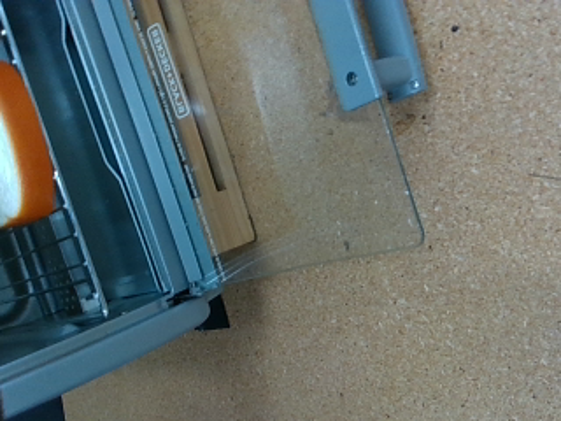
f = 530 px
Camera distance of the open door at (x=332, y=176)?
35.6 cm.
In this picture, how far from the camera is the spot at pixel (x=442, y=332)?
33.2 cm.
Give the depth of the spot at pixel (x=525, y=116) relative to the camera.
27.3 cm.
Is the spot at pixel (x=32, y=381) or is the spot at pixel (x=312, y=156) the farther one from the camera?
The spot at pixel (x=312, y=156).
